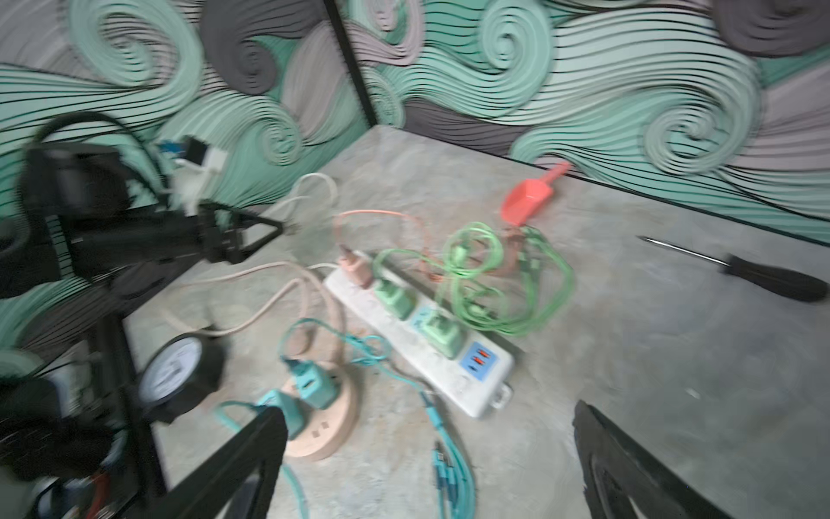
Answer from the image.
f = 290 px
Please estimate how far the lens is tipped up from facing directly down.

~42°

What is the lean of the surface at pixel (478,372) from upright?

~90°

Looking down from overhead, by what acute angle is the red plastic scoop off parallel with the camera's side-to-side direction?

~30°

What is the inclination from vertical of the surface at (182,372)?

~87°

